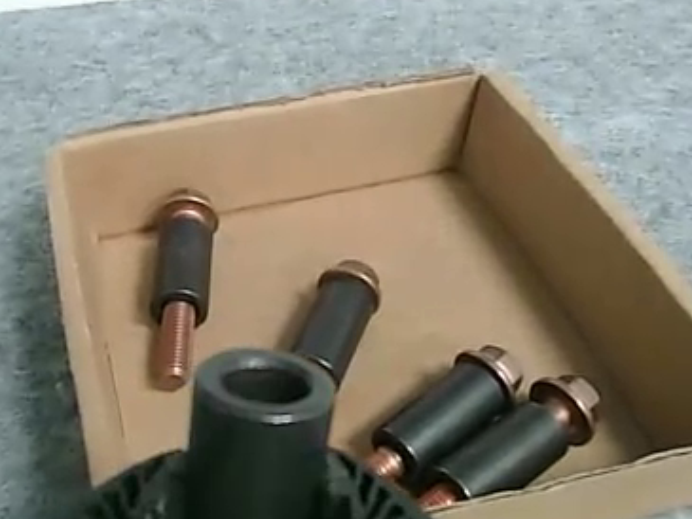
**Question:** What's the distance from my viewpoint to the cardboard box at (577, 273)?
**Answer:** ~10.4 inches

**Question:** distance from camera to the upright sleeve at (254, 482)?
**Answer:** ~4.3 inches

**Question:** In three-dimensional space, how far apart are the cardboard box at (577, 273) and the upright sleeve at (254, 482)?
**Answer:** ~6.9 inches

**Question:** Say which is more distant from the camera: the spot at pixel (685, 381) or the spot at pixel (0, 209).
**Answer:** the spot at pixel (0, 209)

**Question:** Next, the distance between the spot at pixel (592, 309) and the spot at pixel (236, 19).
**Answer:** ~9.2 inches

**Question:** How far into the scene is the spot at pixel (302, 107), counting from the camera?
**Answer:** ~11.2 inches

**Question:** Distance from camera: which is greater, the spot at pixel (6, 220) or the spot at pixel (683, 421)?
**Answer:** the spot at pixel (6, 220)

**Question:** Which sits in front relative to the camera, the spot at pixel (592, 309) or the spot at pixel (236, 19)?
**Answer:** the spot at pixel (592, 309)

